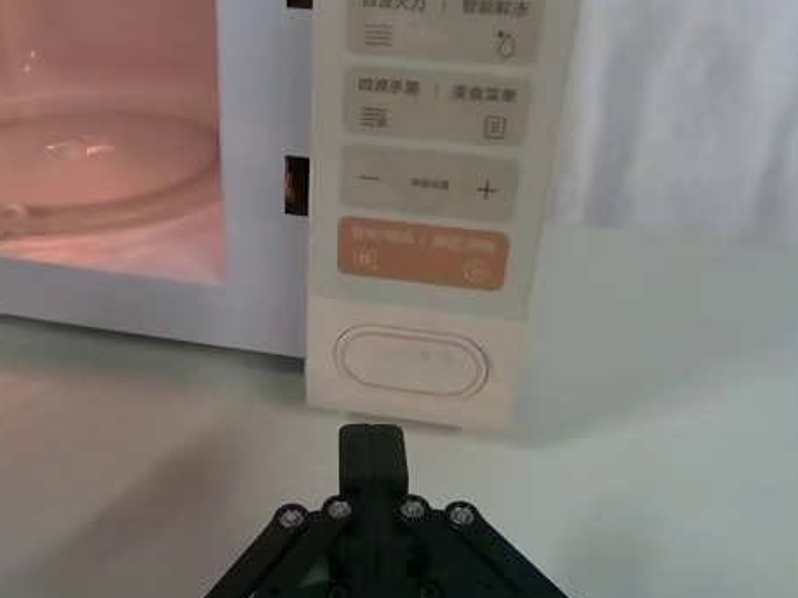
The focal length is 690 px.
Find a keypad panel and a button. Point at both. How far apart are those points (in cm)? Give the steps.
Keypad panel: pixel (451, 63), depth ≈ 21.1 cm
Button: pixel (414, 362), depth ≈ 25.8 cm
Offset across the image ≈ 10.3 cm
Depth offset = 25.8 - 21.1 = 4.7 cm
Distance = √(offset across the image² + depth offset²) = √(10.3² + 4.7²) = 11.3 cm
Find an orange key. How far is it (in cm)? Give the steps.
Position in the image: (421, 254)
Opposite edges: (338, 244), (507, 262)
Size in pixels = √((507 - 338)² + (262 - 244)²) = 170 px
Real size ≈ 5.9 cm
Depth = focal length × real size / size in pixels = 690 × 5.9 / 170 = 23.9 cm
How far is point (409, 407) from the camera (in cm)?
26.8
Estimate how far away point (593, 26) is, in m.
0.496
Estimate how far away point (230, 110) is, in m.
0.235
